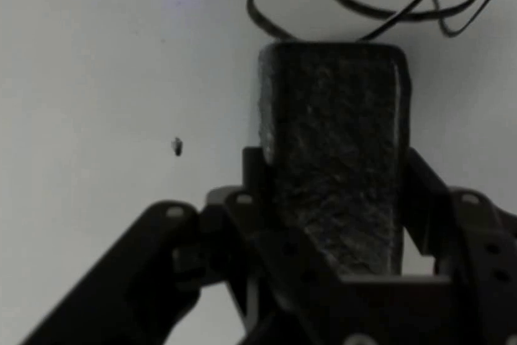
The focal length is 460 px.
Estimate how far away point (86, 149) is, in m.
0.182
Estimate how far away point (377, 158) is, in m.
0.147
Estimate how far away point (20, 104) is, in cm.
17.8
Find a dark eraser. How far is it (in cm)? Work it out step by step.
Location: (335, 94)
Opposite edges: (265, 158), (405, 158)
Span in pixels = 405 - 265 = 140 px
Actual span ≈ 4.5 cm
Distance from the camera = focal length × actual span / span in pixels = 460 × 4.5 / 140 = 14.8 cm
